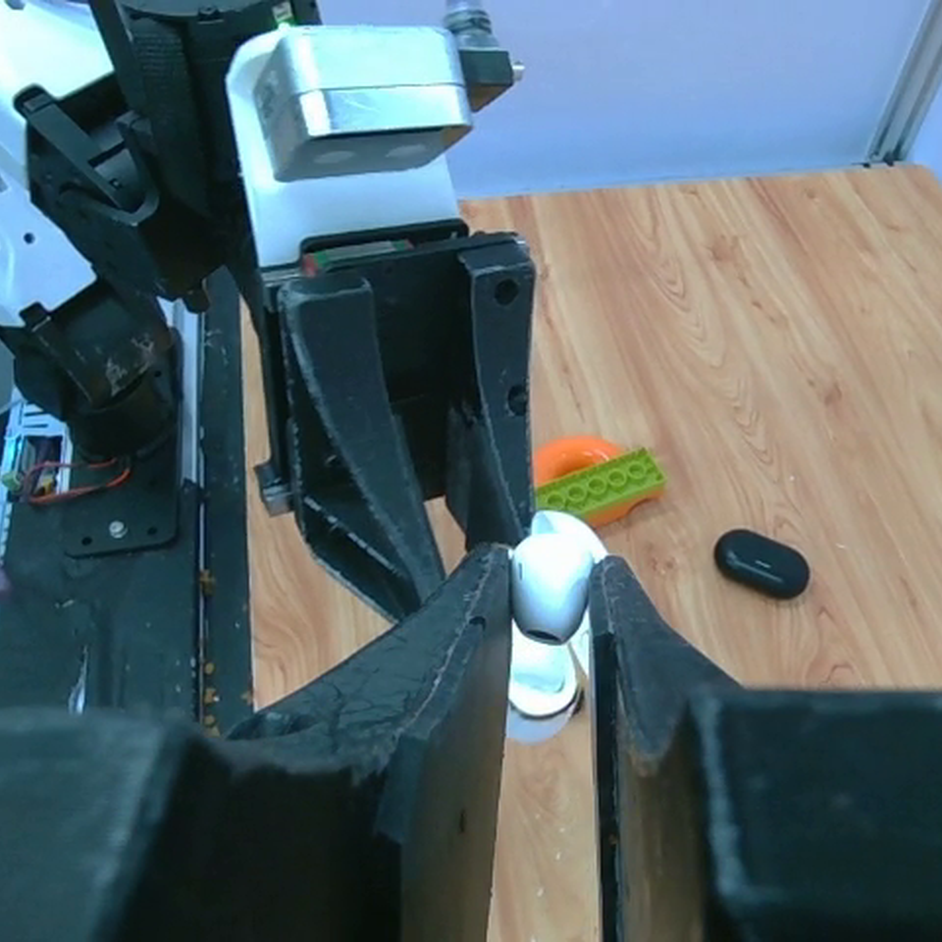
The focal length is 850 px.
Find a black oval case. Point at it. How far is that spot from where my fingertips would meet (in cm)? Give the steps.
Where the fingertips would meet: pixel (550, 568), depth ~ 14.9 cm
Black oval case: pixel (762, 564), depth ~ 57.2 cm
Ahead = object depth - fingertip depth = 57.2 - 14.9 = 42.3 cm
Right of the fingertips ~ 12.7 cm
Down from the fingertips ~ 4.9 cm
Distance = sqrt(ahead**2 + right**2 + down**2) = sqrt(42.3**2 + 12.7**2 + 4.9**2) = 44.4 cm
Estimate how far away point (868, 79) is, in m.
0.879
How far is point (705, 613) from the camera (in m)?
0.572
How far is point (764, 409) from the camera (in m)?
0.682
